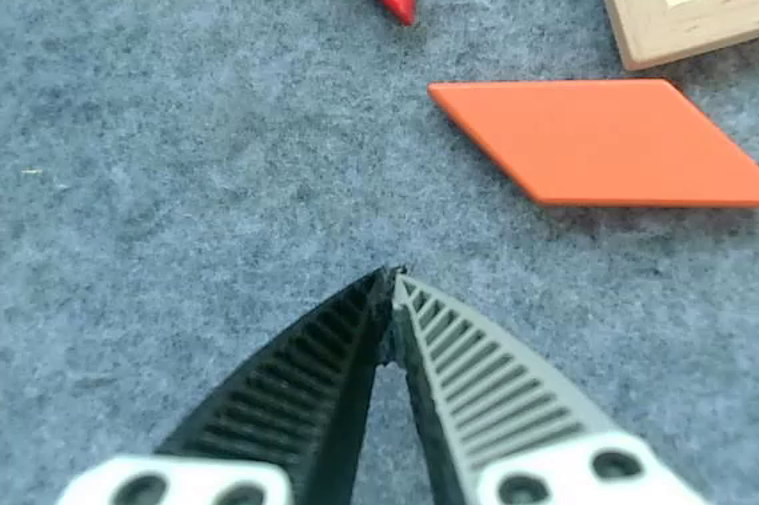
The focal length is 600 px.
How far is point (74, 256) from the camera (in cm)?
14.8
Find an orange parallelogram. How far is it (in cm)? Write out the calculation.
Position in the image: (620, 143)
Edges: (610, 204), (611, 81)
Span in pixels = sqrt((611 - 610)^2 + (204 - 81)^2) = 123 px
True span ≈ 2.5 cm
Distance from the camera = focal length * true span / span in pixels = 600 * 2.5 / 123 = 12.2 cm
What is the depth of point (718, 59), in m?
0.127
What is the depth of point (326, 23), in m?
0.140
